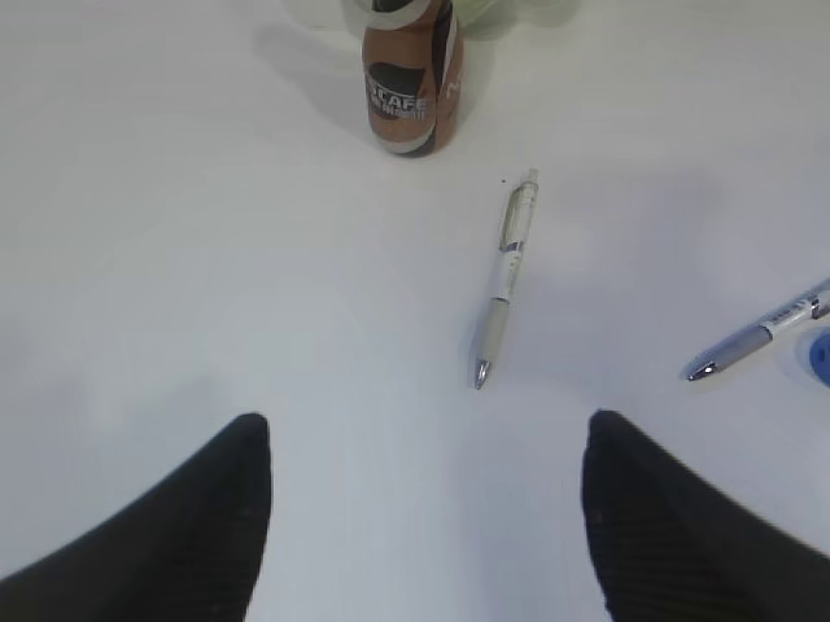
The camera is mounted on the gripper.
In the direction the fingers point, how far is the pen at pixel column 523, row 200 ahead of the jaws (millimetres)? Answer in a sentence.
Looking down the gripper's axis, the fingertips are behind the pen at pixel column 523, row 200 by 294mm.
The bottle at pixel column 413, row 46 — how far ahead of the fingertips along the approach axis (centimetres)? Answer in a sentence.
In the gripper's forward direction, the gap from the tips to the bottle at pixel column 413, row 46 measures 25.2cm.
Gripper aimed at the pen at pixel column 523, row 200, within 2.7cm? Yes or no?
No
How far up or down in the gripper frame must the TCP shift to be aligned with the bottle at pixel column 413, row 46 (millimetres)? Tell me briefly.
The gripper should go 72mm up.
